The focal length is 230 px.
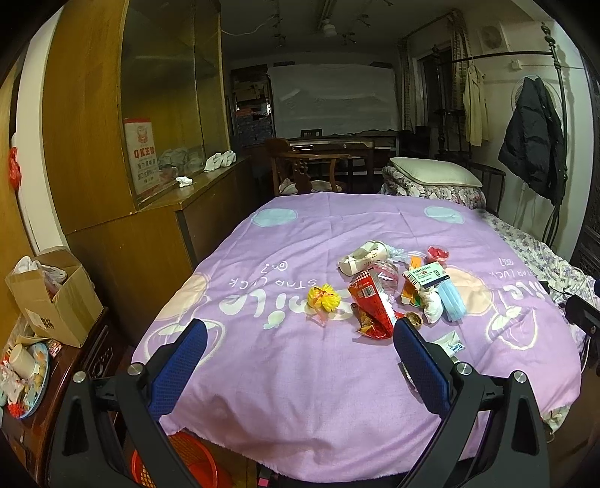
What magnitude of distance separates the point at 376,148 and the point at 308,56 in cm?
186.2

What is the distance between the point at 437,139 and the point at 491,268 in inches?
100.34

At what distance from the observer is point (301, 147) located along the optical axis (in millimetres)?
1845

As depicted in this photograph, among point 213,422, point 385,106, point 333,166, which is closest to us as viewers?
point 213,422

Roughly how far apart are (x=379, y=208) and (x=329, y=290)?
49.1 cm

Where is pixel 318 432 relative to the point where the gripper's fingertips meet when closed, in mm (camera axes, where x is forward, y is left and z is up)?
(85, -21, -177)

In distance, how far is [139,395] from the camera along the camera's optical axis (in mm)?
49

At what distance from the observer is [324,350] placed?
0.316m

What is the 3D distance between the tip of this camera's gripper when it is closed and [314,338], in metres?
0.228

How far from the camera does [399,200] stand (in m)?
0.839

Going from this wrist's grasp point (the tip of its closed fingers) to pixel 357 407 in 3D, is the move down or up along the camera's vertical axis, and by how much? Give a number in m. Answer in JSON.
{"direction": "down", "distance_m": 0.154}

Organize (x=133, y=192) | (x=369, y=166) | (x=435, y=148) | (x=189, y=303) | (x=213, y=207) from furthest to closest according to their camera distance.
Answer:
(x=435, y=148)
(x=369, y=166)
(x=213, y=207)
(x=133, y=192)
(x=189, y=303)

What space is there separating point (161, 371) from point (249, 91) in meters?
3.873

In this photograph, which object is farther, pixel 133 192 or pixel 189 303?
pixel 133 192

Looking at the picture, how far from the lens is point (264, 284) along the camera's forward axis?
0.455m

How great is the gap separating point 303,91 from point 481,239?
332.2cm

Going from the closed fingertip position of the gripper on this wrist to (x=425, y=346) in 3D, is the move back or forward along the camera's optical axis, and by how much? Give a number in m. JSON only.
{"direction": "back", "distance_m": 0.052}

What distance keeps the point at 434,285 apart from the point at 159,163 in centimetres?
86.3

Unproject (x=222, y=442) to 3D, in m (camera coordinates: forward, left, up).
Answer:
(0.237, 0.114, -0.271)

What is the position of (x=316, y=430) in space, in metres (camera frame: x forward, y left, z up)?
(0.218, -0.018, -0.211)

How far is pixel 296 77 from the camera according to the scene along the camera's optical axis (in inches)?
106.45

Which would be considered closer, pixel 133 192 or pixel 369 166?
pixel 133 192

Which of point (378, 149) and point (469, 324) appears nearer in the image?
point (469, 324)

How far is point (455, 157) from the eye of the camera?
67.26 inches

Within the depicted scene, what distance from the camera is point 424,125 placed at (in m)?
2.495

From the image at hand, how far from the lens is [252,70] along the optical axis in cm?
268.8

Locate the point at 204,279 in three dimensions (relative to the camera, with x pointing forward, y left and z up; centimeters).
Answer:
(48.7, 21.6, -5.4)
